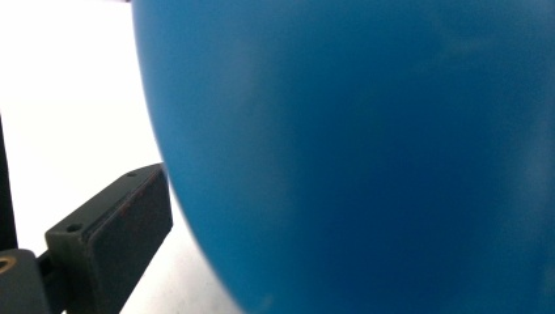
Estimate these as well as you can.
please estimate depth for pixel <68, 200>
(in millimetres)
188 millimetres
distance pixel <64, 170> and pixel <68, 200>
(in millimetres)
27 millimetres
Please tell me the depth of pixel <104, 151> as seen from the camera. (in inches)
8.3 inches
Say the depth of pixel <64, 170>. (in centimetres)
20.1 centimetres
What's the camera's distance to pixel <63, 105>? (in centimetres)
23.8 centimetres
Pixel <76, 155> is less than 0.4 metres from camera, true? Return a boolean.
true
